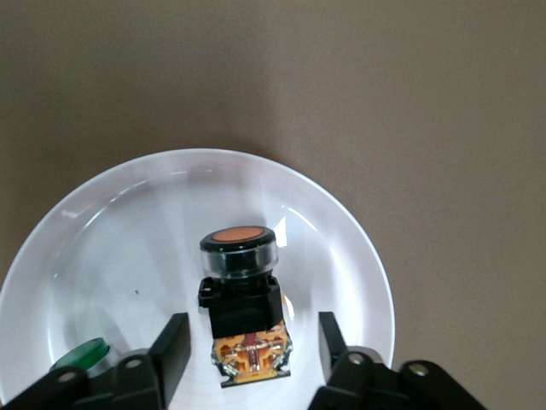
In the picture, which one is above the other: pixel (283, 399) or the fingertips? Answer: the fingertips
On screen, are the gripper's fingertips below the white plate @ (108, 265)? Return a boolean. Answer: true
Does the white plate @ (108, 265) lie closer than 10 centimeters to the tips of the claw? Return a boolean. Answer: true
